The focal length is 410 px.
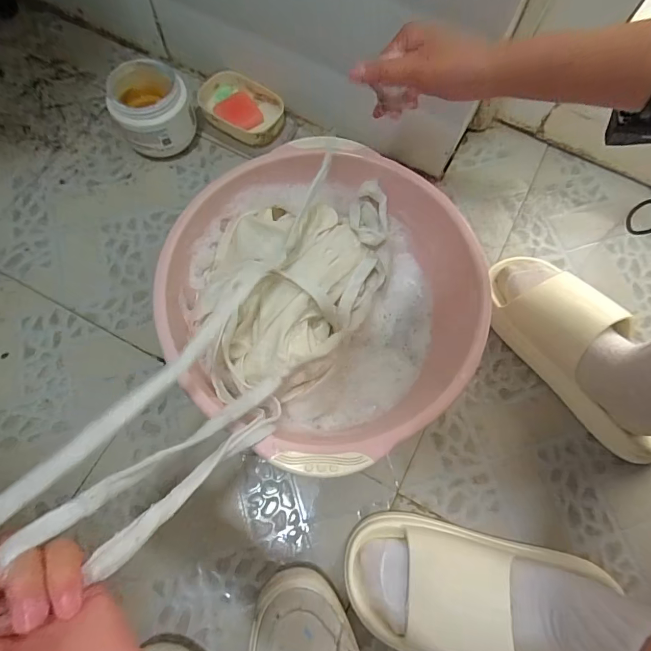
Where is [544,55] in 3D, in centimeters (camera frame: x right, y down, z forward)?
(17.2, -21.3, 32.2)

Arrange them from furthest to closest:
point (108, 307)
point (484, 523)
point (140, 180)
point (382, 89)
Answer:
point (140, 180) > point (108, 307) > point (484, 523) > point (382, 89)

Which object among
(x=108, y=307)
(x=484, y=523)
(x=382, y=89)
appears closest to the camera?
(x=382, y=89)

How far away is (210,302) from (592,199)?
557 millimetres

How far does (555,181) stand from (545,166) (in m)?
0.029

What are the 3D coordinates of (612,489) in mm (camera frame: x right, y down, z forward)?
(319, 182, 453)

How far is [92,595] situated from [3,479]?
0.343m

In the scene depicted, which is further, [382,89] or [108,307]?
[108,307]

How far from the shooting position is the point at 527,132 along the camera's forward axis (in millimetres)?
614

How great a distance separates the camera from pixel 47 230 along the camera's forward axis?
1.753 ft

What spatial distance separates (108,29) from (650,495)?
3.231 feet

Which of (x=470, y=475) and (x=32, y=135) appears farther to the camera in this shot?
(x=32, y=135)

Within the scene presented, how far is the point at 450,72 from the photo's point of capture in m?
0.337

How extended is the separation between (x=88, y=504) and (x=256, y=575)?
0.836 ft

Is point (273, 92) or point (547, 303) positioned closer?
point (547, 303)

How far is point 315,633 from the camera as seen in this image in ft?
1.164

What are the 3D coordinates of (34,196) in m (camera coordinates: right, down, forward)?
(-0.394, -0.175, 0.554)

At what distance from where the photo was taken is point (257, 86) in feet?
1.961

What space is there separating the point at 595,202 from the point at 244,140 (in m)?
0.510

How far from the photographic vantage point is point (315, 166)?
43.6 centimetres

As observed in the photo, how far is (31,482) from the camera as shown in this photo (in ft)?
0.676

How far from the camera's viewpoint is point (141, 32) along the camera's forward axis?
61.2 centimetres

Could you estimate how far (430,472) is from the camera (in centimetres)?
45.0
